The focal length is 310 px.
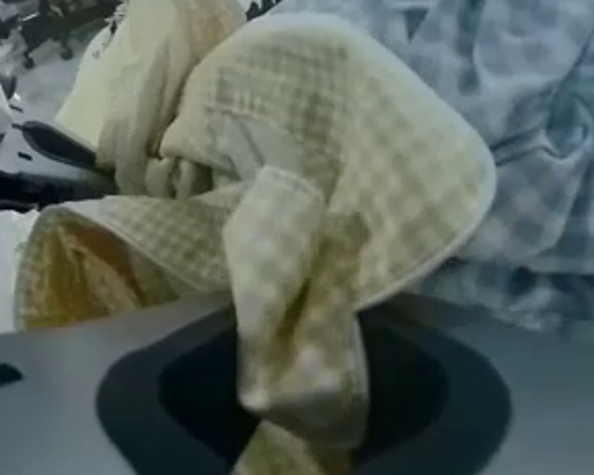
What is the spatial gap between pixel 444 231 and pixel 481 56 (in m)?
0.089

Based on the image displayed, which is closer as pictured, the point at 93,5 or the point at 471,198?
the point at 471,198

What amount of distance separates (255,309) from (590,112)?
16.2 centimetres

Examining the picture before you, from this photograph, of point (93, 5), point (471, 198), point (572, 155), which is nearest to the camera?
point (471, 198)

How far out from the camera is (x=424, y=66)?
0.357 feet

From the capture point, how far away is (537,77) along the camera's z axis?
0.098 metres

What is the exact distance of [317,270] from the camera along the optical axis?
0.101 metres

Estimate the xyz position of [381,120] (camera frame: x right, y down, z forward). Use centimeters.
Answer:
(2.7, -3.6, 9.1)

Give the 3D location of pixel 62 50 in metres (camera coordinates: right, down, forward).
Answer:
(-1.471, -1.018, 1.398)

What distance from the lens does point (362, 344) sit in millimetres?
93

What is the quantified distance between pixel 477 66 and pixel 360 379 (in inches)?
5.02

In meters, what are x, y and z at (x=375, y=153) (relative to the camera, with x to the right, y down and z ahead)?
(0.025, -0.026, 0.094)

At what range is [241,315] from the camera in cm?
9.5

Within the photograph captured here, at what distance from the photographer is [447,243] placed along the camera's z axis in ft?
0.268

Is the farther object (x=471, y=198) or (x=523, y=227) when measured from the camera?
(x=523, y=227)

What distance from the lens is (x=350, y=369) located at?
0.300 feet

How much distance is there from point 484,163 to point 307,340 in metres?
0.071

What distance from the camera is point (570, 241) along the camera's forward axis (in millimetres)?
108

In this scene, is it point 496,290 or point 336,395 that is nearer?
point 336,395

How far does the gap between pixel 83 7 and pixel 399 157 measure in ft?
7.830

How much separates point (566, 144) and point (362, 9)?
0.359ft

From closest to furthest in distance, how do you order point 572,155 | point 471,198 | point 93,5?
point 471,198, point 572,155, point 93,5

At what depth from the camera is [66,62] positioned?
131.3 cm
